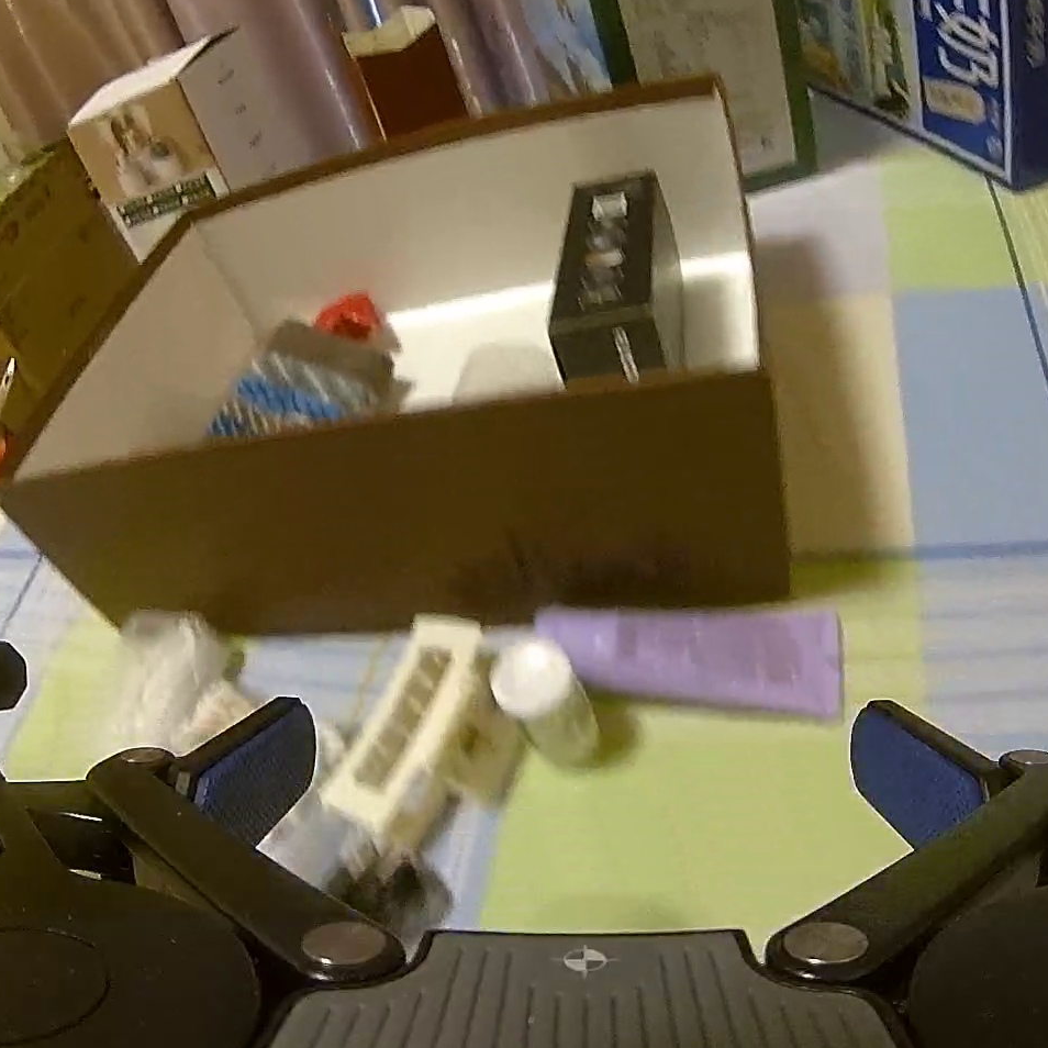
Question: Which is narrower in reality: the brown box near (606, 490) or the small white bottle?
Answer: The small white bottle

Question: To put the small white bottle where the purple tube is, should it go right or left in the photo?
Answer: Right

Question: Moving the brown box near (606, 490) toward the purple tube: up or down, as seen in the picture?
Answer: Down

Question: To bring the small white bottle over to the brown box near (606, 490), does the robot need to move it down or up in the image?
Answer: Up

